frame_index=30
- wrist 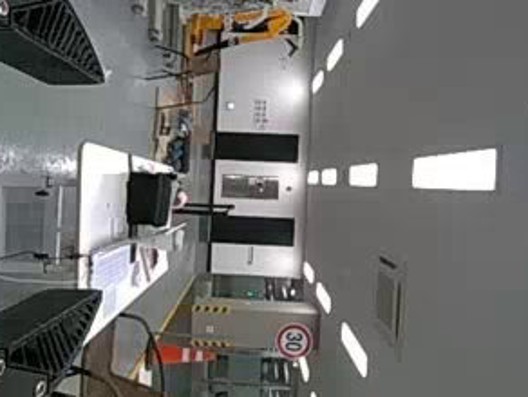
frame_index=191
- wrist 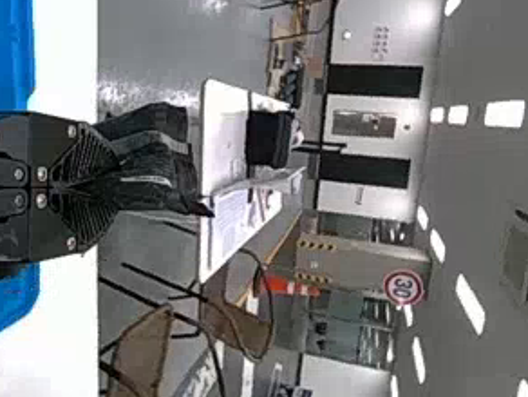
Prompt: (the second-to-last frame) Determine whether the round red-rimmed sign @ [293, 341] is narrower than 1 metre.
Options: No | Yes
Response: Yes

